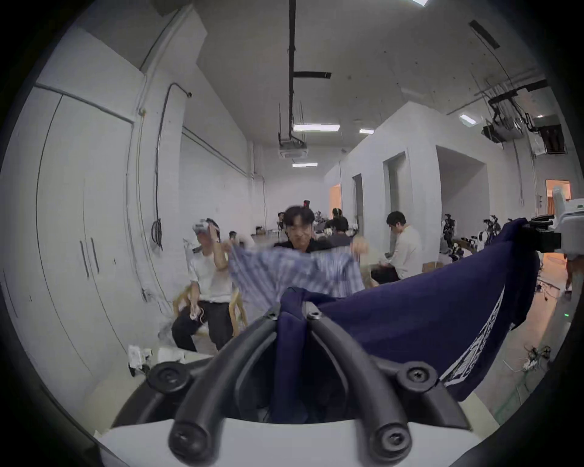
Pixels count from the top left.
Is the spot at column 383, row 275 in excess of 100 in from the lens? Nope
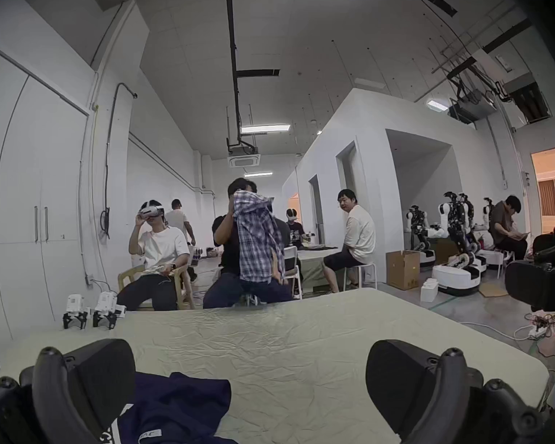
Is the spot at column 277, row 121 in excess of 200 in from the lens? Yep
